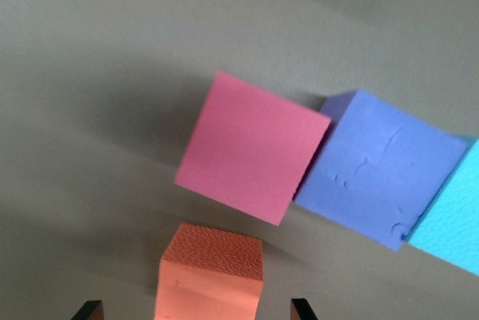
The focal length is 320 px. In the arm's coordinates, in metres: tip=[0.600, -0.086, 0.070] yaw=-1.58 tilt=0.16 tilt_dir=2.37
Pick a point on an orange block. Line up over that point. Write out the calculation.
Orange block: at (210, 270)
Where the gripper would land: (202, 287)
Error right in the image ≈ 0.005 m
Error up in the image ≈ 0.010 m
Image right, in the arm's axes = (cos(yaw), sin(yaw)) = (cos(-1.58), sin(-1.58)) = (-0.009, -1.000)
Image up, in the arm's axes = (-sin(yaw), cos(yaw)) = (1.000, -0.009)
Move = error right × image right + error up × image up = 0.005 × (-0.009, -1.000) + 0.010 × (1.000, -0.009) = (0.010, -0.005) m
Goal = tip + move = (0.600, -0.086) + (0.010, -0.005) = (0.610, -0.091) m
Distance to move = √(0.010² + (-0.005)²) = 0.011 m
Lined up to begin with (within 0.02 m)? 0.011 < 0.02, so yes
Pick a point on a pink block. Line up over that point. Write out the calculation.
Pink block: at (255, 140)
Where the gripper would land: (202, 287)
Error right in the image ≈ 0.028 m
Error up in the image ≈ 0.082 m
Image right, in the arm's axes = (cos(yaw), sin(yaw)) = (cos(-1.58), sin(-1.58)) = (-0.009, -1.000)
Image up, in the arm's axes = (-sin(yaw), cos(yaw)) = (1.000, -0.009)
Move = error right × image right + error up × image up = 0.028 × (-0.009, -1.000) + 0.082 × (1.000, -0.009) = (0.082, -0.029) m
Goal = tip + move = (0.600, -0.086) + (0.082, -0.029) = (0.682, -0.115) m
Distance to move = √(0.082² + (-0.029)²) = 0.087 m
Lined up to begin with (within 0.02 m)? 0.087 ≥ 0.02, so no
